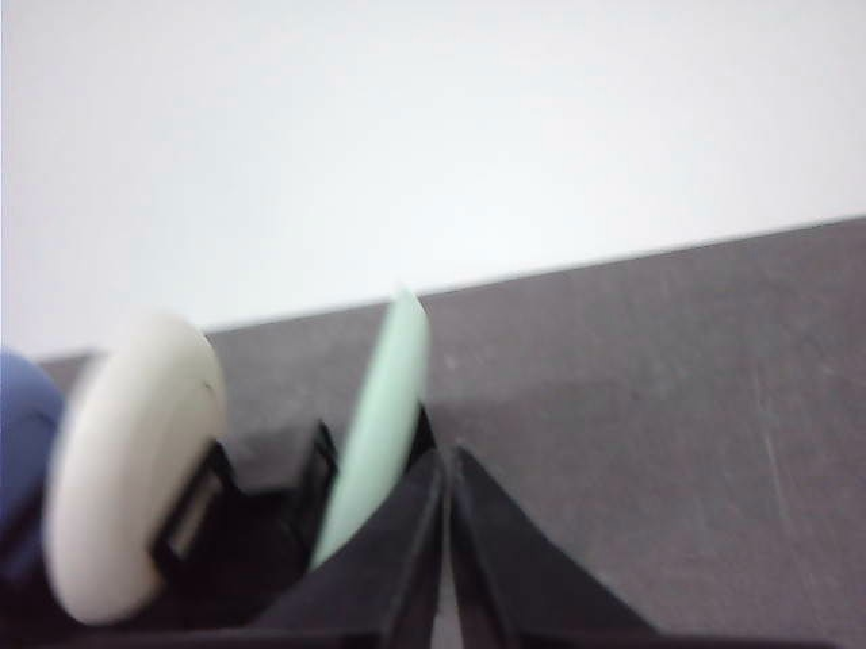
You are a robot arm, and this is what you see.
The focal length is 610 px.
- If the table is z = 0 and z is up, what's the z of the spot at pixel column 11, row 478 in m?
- 0.101 meters.
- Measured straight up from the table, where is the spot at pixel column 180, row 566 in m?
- 0.035 meters.
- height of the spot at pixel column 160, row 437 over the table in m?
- 0.129 meters.
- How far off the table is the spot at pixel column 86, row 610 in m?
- 0.068 meters.
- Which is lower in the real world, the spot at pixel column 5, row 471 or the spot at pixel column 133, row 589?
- The spot at pixel column 133, row 589.
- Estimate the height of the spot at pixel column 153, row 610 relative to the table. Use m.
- 0.018 meters.
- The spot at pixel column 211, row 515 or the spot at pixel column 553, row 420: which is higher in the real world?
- The spot at pixel column 211, row 515.
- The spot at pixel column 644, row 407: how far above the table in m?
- 0.000 meters.
